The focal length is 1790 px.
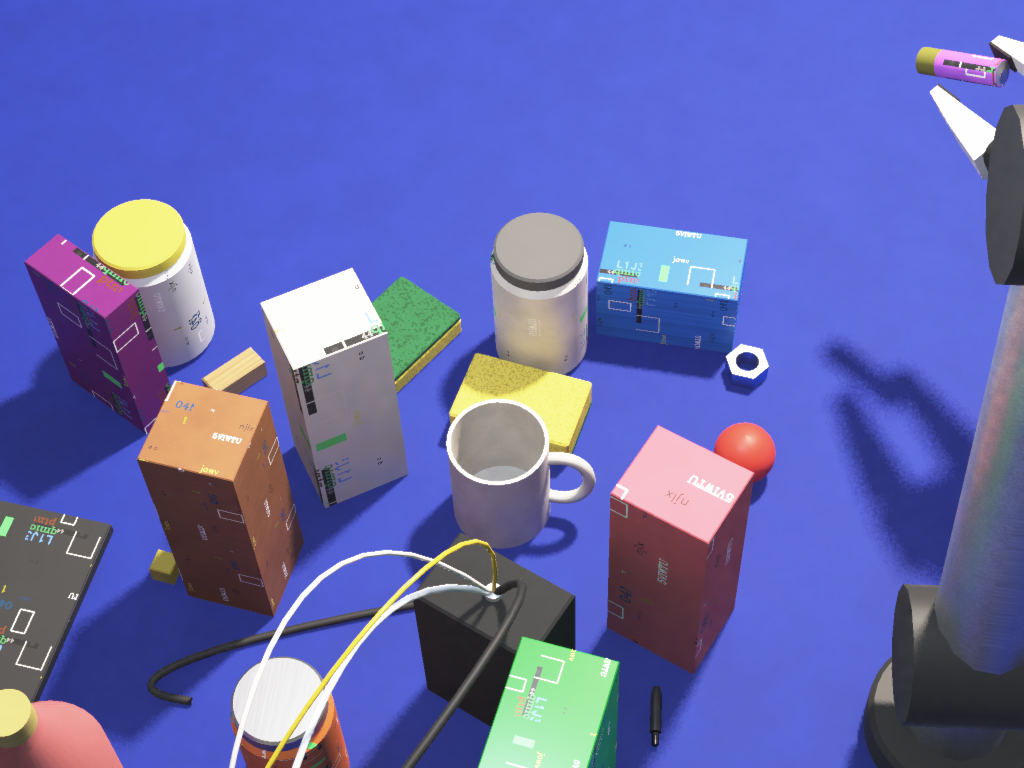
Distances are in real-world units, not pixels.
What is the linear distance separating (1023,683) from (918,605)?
84mm

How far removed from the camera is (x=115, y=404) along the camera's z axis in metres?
1.519

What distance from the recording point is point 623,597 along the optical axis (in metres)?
1.344

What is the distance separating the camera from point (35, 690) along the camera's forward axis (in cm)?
137.5

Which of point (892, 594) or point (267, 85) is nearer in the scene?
point (892, 594)

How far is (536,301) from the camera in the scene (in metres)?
1.443

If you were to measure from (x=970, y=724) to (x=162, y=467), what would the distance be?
23.11 inches

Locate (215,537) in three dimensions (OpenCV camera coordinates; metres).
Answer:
(-0.220, 0.114, 1.329)

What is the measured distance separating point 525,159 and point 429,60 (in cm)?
16.3

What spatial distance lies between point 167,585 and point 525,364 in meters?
0.349

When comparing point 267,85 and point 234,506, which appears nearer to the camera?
point 234,506

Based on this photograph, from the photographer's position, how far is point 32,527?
57.42 inches

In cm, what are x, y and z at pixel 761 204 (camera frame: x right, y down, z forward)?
(23.0, -16.5, 164.4)

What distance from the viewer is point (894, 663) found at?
1.275 metres

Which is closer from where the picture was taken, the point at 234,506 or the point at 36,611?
the point at 234,506

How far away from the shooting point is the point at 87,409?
153.7 cm

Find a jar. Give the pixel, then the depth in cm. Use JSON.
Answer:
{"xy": [540, 292], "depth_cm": 144.0}

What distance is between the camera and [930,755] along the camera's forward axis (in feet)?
4.249
